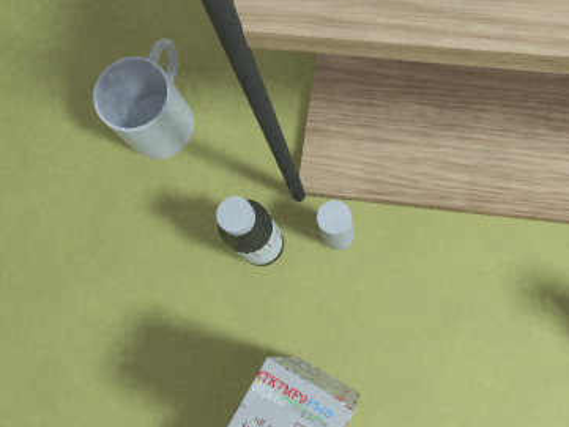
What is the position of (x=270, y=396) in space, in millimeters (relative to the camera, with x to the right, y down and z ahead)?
(-9, 121, 403)

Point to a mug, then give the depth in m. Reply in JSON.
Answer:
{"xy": [141, 100], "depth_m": 0.688}

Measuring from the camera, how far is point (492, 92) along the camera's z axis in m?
0.624

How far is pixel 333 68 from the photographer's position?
25.69 inches

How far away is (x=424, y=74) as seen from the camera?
0.637m

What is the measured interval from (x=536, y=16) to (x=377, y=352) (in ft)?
1.215

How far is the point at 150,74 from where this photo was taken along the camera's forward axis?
2.110 ft

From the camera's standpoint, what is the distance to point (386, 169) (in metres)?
0.620

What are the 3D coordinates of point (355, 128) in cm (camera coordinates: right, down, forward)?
(7.3, -8.5, 63.4)

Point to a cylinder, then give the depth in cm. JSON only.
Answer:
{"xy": [336, 224], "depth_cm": 54.5}

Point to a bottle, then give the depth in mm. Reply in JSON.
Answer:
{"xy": [249, 230], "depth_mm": 523}

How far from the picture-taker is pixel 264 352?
610 millimetres

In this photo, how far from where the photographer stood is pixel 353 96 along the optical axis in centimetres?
64.2

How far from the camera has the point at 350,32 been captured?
0.321m
